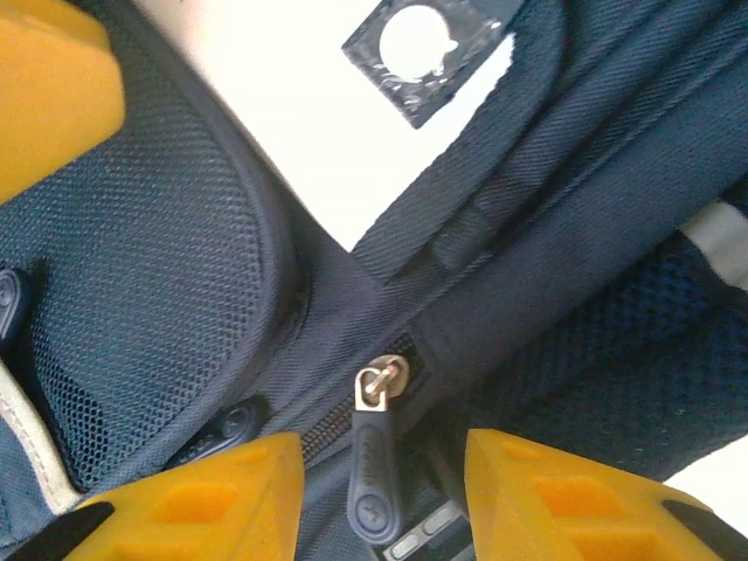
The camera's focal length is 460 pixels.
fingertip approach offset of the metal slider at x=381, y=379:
14 mm
